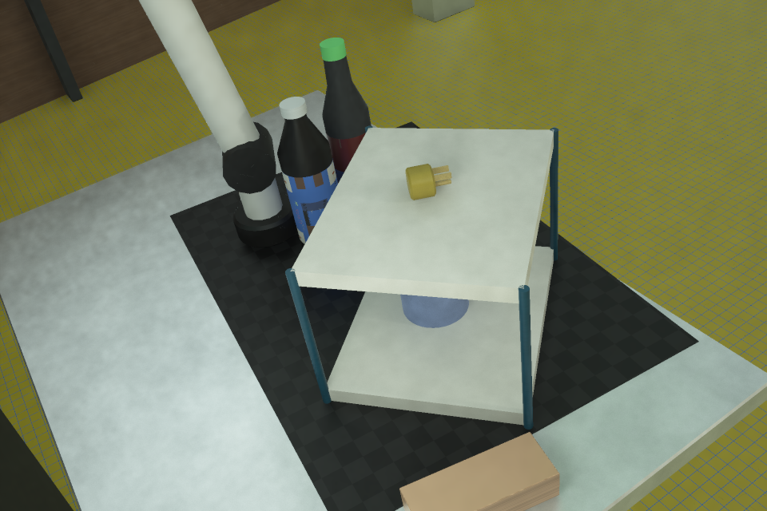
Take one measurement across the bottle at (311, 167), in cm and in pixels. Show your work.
Real span ≈ 6.2 cm
Opposite edges: (282, 175), (333, 162)
Apparent span = sqrt((333 - 282)^2 + (175 - 162)^2) = 53 px
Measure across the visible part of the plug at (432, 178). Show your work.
Real span ≈ 4.3 cm
Opposite edges: (408, 184), (451, 175)
Apparent span = sqrt((451 - 408)^2 + (184 - 175)^2) = 44 px
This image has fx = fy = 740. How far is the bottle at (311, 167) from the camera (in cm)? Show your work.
Distance = focal length * real span / apparent span = 740 * 6.2 / 53 = 86.6 cm
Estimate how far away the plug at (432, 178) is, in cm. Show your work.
Distance = focal length * real span / apparent span = 740 * 4.3 / 44 = 72.3 cm
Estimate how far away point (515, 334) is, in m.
0.773
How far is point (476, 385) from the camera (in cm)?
72.7
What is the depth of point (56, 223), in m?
1.104
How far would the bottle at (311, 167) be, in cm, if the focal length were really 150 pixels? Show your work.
Distance = focal length * real span / apparent span = 150 * 6.2 / 53 = 17.5 cm
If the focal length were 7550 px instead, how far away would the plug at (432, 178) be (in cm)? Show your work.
Distance = focal length * real span / apparent span = 7550 * 4.3 / 44 = 737.8 cm
